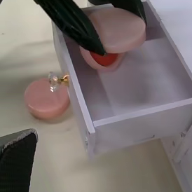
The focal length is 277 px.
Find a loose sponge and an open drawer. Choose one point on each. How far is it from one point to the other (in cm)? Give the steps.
Loose sponge: at (47, 99), depth ≈ 33.5 cm
Open drawer: at (127, 96), depth ≈ 26.0 cm
Offset in the image plane ≈ 9.3 cm
Depth offset = 33.5 - 26.0 = 7.5 cm
Total distance = √(offset in the image plane² + depth offset²) = √(9.3² + 7.5²) = 11.9 cm
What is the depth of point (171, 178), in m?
0.30
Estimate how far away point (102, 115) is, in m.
0.25
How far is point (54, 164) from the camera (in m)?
0.30
